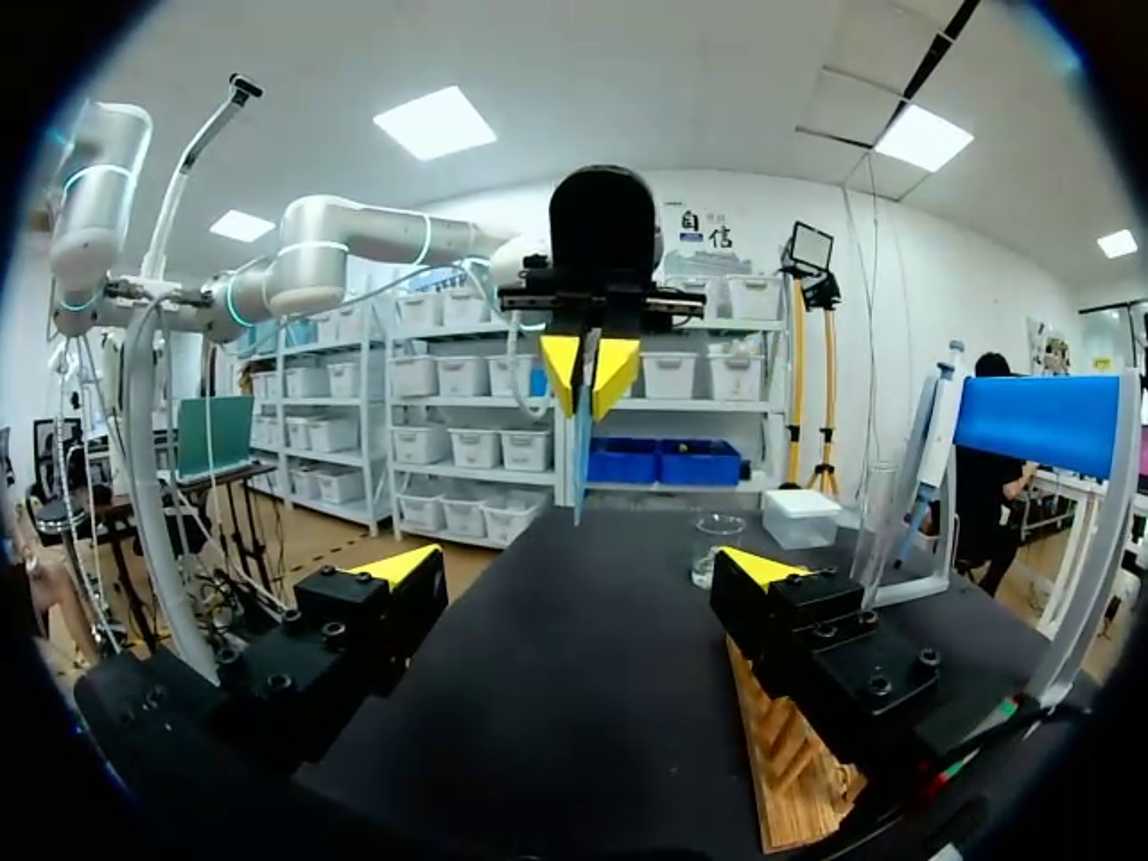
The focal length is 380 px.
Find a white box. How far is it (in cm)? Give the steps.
Location: (668, 372)
Edge pixels: (669, 352), (669, 399)
Span in the image = 399 - 352 = 47 px
Physical span ~ 23.5 cm
Depth = focal length * physical span / span in the image = 380 * 23.5 / 47 = 190.0 cm
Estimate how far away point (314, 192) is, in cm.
206.2
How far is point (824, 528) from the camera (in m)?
0.495
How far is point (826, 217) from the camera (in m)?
2.025
